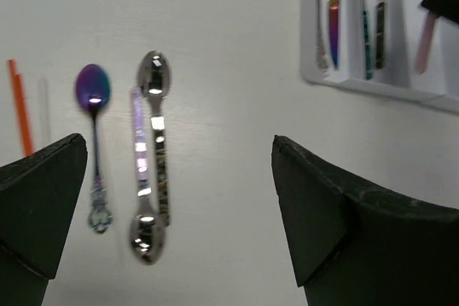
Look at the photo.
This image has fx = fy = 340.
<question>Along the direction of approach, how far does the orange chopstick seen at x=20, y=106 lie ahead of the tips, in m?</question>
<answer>0.163 m</answer>
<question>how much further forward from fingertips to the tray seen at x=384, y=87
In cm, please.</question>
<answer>24.5 cm</answer>
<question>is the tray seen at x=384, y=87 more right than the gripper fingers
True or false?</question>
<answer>True</answer>
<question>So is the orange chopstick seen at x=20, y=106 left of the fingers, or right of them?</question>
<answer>Left</answer>
